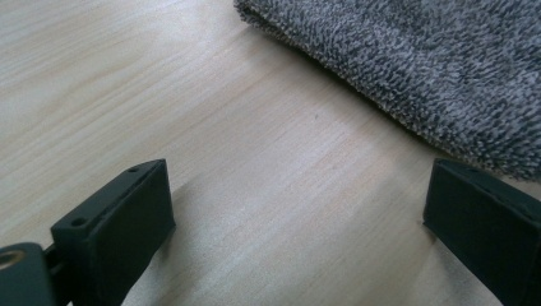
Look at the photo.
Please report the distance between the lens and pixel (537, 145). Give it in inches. 3.3in
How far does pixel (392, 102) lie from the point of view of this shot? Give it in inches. 4.4in
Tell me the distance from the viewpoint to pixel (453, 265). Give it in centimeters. 9.7cm
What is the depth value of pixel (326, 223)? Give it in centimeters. 10.2cm
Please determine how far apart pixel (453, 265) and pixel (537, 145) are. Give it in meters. 0.047m
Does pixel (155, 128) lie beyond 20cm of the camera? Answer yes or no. no
